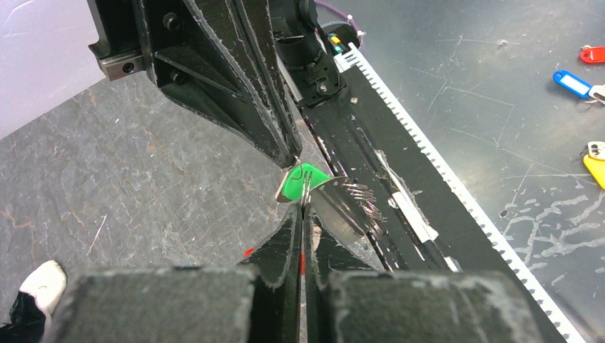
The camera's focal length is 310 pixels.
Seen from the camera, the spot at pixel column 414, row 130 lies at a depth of 421 millimetres.
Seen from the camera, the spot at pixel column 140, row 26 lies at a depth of 136 millimetres.
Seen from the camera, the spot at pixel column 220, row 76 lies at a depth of 143 millimetres.
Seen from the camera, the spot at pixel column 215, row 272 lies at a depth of 34 millimetres.
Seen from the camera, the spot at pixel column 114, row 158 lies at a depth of 567 millimetres.
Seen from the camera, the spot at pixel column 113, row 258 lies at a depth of 477 millimetres.
